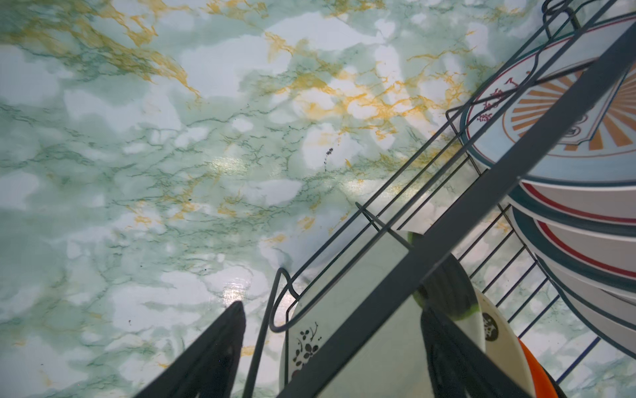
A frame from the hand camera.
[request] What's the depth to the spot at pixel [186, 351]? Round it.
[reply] Looks like 7 centimeters.
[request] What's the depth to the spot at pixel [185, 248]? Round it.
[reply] Looks like 21 centimeters.
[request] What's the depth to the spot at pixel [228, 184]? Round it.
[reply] Looks like 21 centimeters.
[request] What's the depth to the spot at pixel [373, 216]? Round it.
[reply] Looks like 24 centimeters.
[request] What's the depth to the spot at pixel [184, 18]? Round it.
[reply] Looks like 19 centimeters.
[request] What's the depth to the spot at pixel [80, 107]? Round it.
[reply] Looks like 18 centimeters.
